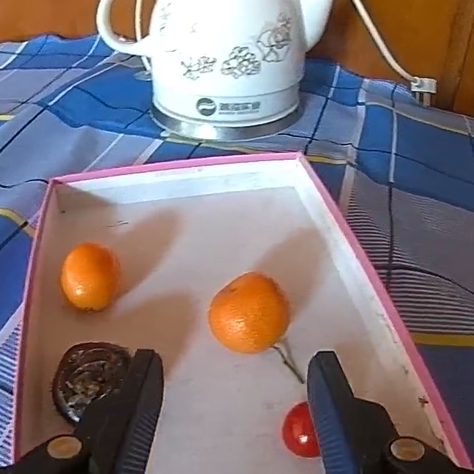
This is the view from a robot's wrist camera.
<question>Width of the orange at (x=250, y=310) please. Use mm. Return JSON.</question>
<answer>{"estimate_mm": 39}</answer>
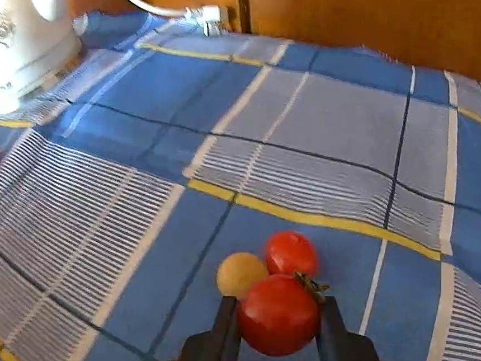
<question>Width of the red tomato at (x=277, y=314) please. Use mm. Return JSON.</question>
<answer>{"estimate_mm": 25}</answer>
